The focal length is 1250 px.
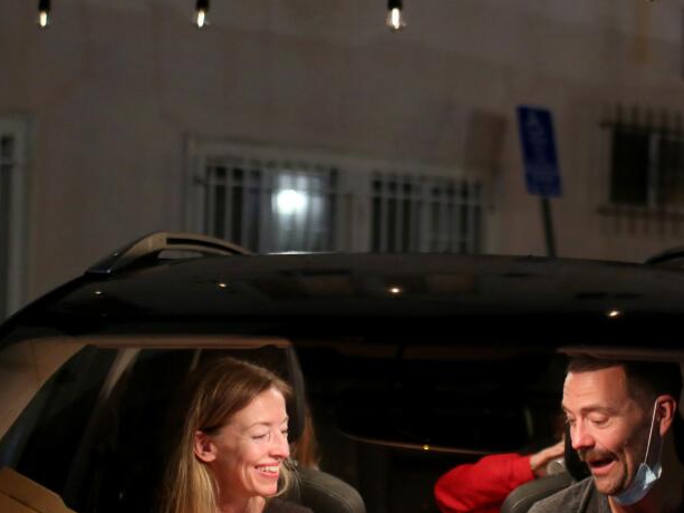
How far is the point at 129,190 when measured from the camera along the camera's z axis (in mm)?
8086

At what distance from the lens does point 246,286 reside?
1731mm

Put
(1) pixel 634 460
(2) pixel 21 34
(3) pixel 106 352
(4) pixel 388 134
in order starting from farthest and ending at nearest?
(4) pixel 388 134 > (2) pixel 21 34 > (3) pixel 106 352 > (1) pixel 634 460

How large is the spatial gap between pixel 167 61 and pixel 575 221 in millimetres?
3712

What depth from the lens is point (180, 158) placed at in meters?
8.30

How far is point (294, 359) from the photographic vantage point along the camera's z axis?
221 centimetres

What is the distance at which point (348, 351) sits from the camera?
1632mm

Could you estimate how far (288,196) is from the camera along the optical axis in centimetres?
878

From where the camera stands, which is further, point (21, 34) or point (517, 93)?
point (517, 93)

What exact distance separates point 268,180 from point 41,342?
23.2 ft

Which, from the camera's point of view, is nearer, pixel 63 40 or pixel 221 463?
pixel 221 463

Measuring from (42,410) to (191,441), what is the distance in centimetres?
38

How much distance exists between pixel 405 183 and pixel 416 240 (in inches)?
17.0

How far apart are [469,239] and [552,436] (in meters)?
6.83

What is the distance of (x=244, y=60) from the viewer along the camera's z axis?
861 centimetres

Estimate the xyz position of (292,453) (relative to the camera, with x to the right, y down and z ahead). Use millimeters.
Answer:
(-98, 394, 2495)

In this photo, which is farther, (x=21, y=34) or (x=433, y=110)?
(x=433, y=110)

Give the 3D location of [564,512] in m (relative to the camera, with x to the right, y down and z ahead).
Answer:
(0.42, 0.49, 2.36)

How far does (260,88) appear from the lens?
8656 millimetres

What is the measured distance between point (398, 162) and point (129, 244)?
7137mm

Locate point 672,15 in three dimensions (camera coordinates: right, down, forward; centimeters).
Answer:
(284, -208, 1081)

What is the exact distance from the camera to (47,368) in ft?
5.57

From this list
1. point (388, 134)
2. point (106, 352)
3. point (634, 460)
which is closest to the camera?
point (634, 460)
